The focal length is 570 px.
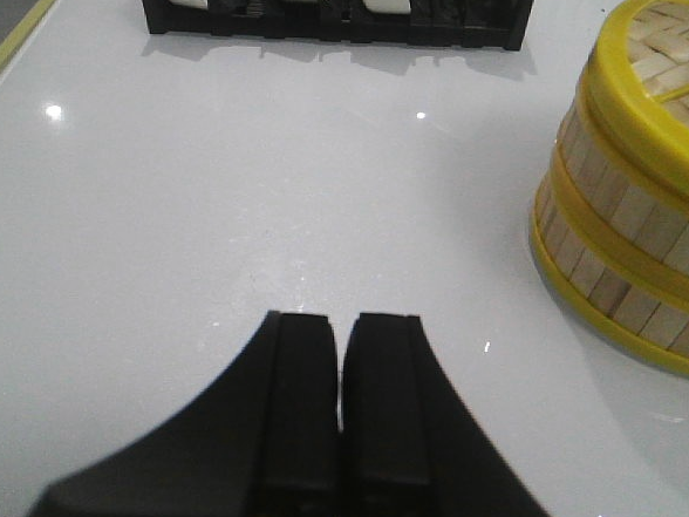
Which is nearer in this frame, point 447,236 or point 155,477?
point 155,477

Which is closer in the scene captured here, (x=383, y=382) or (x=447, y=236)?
(x=383, y=382)

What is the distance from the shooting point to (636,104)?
30.5cm

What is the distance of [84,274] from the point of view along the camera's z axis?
40.3cm

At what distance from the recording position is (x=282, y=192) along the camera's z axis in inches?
18.21

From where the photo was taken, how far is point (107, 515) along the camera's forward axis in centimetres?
6.3

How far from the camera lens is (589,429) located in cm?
34.5

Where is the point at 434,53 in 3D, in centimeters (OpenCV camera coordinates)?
(9.6, -21.9, 60.5)

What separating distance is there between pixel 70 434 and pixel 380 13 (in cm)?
48.6

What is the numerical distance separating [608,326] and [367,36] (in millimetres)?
391

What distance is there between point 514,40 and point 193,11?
341 millimetres

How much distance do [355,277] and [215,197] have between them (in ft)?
0.45

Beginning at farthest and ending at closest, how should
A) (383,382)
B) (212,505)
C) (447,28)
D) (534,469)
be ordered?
(447,28) → (534,469) → (383,382) → (212,505)

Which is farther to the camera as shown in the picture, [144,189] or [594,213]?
[144,189]

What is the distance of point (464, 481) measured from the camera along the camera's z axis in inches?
2.96

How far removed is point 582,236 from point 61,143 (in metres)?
0.42

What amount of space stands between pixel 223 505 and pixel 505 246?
1.290ft

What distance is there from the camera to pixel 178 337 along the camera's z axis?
374 millimetres

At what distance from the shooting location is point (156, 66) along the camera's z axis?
22.54 inches

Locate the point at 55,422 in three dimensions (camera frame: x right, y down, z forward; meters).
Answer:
(-0.164, 0.093, 0.335)

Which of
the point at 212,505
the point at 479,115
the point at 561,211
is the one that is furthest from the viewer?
the point at 479,115

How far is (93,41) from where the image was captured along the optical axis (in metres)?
0.60

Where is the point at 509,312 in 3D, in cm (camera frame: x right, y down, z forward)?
(11.2, 3.6, 39.5)
